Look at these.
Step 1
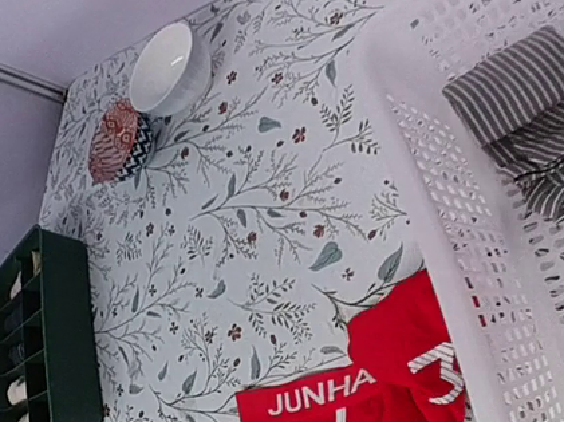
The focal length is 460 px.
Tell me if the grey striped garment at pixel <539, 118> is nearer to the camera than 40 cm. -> yes
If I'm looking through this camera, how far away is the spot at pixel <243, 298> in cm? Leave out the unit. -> 43.4
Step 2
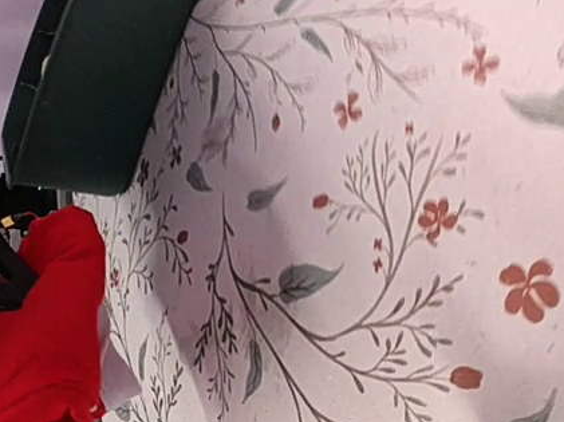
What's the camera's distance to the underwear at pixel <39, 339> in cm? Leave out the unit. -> 14.2
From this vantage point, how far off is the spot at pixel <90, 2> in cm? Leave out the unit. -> 24.3
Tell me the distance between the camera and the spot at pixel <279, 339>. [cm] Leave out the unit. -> 17.0
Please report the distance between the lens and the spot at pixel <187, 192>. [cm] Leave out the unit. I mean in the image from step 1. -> 52.5
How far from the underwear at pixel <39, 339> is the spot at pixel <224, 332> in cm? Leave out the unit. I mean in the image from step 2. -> 8.2
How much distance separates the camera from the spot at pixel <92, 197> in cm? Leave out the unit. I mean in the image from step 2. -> 38.2
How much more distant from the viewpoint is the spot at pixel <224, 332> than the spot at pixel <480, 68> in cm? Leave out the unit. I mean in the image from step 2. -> 6.8
